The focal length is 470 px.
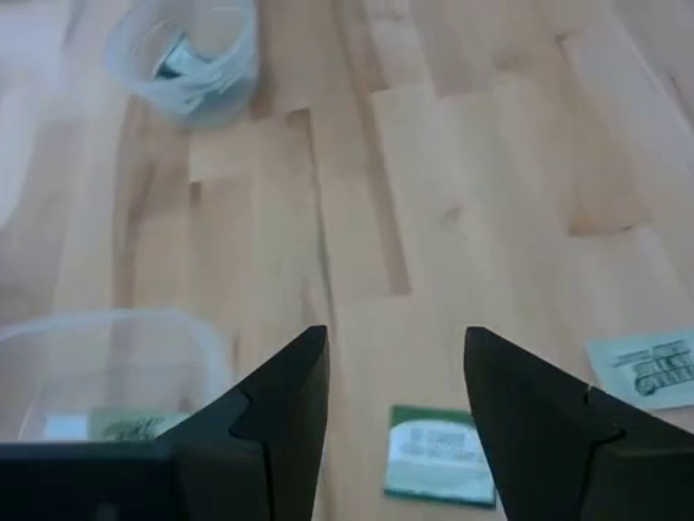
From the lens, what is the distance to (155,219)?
30.8 cm

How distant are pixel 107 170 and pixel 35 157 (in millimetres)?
71

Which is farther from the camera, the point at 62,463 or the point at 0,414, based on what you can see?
the point at 0,414

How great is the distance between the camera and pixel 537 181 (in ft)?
0.882

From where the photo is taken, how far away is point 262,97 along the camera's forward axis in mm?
344

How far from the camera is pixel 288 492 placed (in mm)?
68

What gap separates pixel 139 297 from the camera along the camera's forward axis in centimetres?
28.2

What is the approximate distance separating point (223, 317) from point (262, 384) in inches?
7.81

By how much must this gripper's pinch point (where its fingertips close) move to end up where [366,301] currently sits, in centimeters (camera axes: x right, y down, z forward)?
(-0.2, 0.2, 14.5)

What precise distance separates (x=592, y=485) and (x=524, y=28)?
0.346 m

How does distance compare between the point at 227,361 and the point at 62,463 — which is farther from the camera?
the point at 227,361

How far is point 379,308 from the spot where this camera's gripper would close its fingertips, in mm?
141

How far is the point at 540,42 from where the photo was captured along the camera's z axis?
32.0 cm

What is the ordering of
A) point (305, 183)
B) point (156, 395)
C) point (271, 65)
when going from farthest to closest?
point (271, 65) → point (305, 183) → point (156, 395)

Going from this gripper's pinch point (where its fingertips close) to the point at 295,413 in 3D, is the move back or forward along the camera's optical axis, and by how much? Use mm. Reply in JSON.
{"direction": "back", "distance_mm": 38}

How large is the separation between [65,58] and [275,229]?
28.6 cm

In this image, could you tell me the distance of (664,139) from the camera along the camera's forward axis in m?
0.267

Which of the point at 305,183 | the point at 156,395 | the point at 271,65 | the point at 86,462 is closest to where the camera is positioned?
the point at 86,462

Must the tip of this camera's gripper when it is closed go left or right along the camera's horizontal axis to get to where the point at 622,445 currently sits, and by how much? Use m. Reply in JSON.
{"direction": "right", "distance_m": 0.022}

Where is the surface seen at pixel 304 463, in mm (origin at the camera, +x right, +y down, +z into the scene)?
(-7, 34, 78)

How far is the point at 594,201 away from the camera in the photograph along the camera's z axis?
0.256 meters

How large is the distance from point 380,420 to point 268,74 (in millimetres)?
264

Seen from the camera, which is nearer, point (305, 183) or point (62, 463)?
point (62, 463)

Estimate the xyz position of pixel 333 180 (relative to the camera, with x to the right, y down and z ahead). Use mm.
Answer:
(-9, -51, 297)

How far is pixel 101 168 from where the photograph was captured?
1.115 feet

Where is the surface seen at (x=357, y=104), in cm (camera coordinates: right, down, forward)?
(0.8, -10.7, 32.3)

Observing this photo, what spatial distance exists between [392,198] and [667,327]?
6.17 inches
